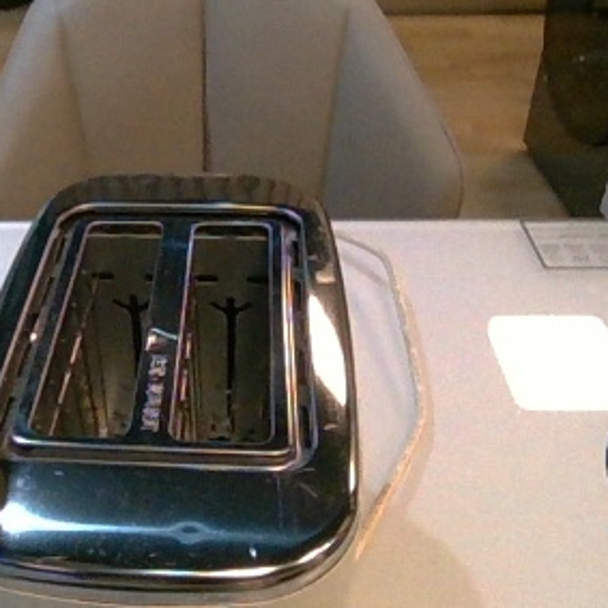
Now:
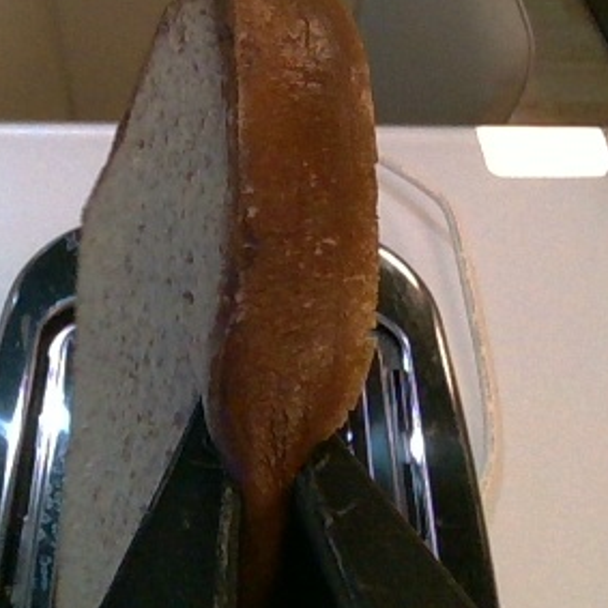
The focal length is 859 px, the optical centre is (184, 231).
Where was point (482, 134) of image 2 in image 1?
[424, 225]
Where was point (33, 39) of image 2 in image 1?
[68, 173]
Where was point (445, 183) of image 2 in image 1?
[390, 254]
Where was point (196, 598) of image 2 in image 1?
on the gripper
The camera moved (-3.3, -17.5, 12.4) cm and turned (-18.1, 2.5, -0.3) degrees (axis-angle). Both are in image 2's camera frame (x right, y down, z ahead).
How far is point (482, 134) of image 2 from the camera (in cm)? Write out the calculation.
In image 1: (424, 225)
Lens distortion: small
Without the rotation = (424, 225) rotated by (18.1, -2.5, 0.3) degrees = (396, -53)
Disparity in y = -53 - 134 = -187 px
Pixels from centre = -53 - 231 = -284 px
Depth = (focal length · move down - pixels from centre · move ahead) / disparity = (859 · (-17.5) - (-284) · 12.4) / (-187) = (-15032.5 - (-3521.6)) / (-187) = -11510.9 / (-187) = 61.6 cm
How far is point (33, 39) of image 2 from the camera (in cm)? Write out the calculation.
In image 1: (68, 173)
Lens distortion: small
Without the rotation = (68, 173) rotated by (18.1, -2.5, 0.3) degrees = (20, -118)
Disparity in y = -118 - 39 = -157 px
Pixels from centre = -118 - 231 = -349 px
Depth = (focal length · move down - pixels from centre · move ahead) / disparity = (859 · (-17.5) - (-349) · 12.4) / (-157) = (-15032.5 - (-4327.6)) / (-157) = -10704.9 / (-157) = 68.2 cm
